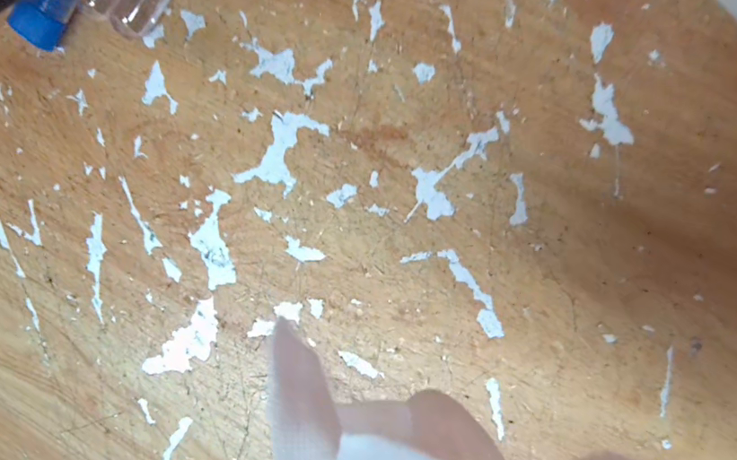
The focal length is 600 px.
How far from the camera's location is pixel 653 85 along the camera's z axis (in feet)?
0.583

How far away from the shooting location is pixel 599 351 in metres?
0.182

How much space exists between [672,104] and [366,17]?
9.5 centimetres

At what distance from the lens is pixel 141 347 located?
0.735ft

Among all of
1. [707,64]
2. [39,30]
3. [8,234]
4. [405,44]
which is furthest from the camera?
[8,234]

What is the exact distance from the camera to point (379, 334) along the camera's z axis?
0.655ft

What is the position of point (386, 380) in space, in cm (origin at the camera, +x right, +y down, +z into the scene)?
(0.6, 4.8, 19.9)

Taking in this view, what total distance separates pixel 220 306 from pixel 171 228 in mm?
32

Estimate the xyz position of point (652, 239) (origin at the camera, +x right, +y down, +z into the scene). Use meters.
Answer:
(0.084, 0.004, 0.178)

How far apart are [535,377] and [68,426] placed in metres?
0.181

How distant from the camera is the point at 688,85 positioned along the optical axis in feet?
0.576

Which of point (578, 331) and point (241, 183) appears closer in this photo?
point (578, 331)

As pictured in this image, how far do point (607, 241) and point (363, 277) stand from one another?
77 mm

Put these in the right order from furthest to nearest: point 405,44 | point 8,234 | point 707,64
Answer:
1. point 8,234
2. point 405,44
3. point 707,64

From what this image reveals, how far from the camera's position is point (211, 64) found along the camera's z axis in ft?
0.702

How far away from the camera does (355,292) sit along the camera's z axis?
0.202m

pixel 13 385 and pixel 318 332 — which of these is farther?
pixel 13 385

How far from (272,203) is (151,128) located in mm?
52

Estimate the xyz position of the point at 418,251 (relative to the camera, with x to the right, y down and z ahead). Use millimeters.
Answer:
(16, 8, 196)

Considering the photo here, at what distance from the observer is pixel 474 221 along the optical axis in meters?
0.191

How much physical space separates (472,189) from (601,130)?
0.040 m

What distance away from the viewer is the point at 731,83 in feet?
0.567

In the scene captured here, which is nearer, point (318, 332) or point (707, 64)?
point (707, 64)
